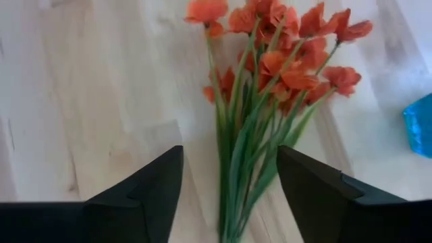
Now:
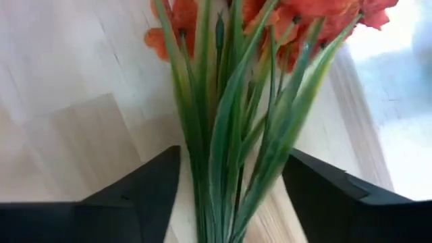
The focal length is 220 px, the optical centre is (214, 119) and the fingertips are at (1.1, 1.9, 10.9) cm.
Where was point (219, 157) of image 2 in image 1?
[237, 164]
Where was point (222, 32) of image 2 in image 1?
[246, 91]
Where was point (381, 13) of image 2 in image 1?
[348, 87]
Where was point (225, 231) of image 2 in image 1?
[236, 213]
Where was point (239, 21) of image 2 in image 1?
[256, 88]
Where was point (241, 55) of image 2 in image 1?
[255, 105]
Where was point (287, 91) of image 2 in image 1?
[283, 128]
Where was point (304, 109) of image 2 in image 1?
[293, 141]
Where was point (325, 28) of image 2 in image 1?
[309, 94]
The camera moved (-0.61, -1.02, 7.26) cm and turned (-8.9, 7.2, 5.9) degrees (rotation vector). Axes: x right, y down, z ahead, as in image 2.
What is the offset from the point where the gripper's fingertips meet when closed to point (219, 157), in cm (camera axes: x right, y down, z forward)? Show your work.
In image 1: (237, 164)
Lens distortion: small
Without the rotation = (237, 164) rotated by (8.9, -7.2, -5.9) degrees = (212, 128)
Disparity in y = 128 − 157 = -29 px
Pixels from centre = 128 − 119 = 9 px
Depth = (focal length × move down − pixels from centre × move ahead) ÷ disparity = (220 × (-1.02) − 9 × 7.26) ÷ (-29) = (-224.4 − 65.34) ÷ (-29) = -289.74 ÷ (-29) = 10.0 cm
Right of the camera = (x − centre x) × depth ÷ focal length = (219 − 214) × 10.0 ÷ 220 = 0.2 cm
Down from the camera = (y − centre y) × depth ÷ focal length = (157 − 119) × 10.0 ÷ 220 = 1.7 cm
From the fingertips = (right, down, depth) − fingertips = (0.2, 1.7, 10.0) − (1.1, 1.9, 10.9) = (-0.9, -0.2, -0.9) cm
If I closed now, would that point be between the fingertips? yes
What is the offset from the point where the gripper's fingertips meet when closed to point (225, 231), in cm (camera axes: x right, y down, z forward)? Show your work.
In image 1: (236, 213)
Lens distortion: small
Without the rotation = (236, 213) rotated by (8.9, -7.2, -5.9) degrees = (215, 173)
Disparity in y = 173 − 231 = -58 px
Pixels from centre = 173 − 119 = 54 px
Depth = (focal length × move down − pixels from centre × move ahead) ÷ disparity = (220 × (-1.02) − 54 × 7.26) ÷ (-58) = (-224.4 − 392.04) ÷ (-58) = -616.44 ÷ (-58) = 10.6 cm
Right of the camera = (x − centre x) × depth ÷ focal length = (225 − 214) × 10.6 ÷ 220 = 0.5 cm
Down from the camera = (y − centre y) × depth ÷ focal length = (231 − 119) × 10.6 ÷ 220 = 5.4 cm
From the fingertips = (right, down, depth) − fingertips = (0.5, 5.4, 10.6) − (1.1, 1.9, 10.9) = (-0.6, 3.5, -0.3) cm
If I closed now, would that point be between the fingertips? no
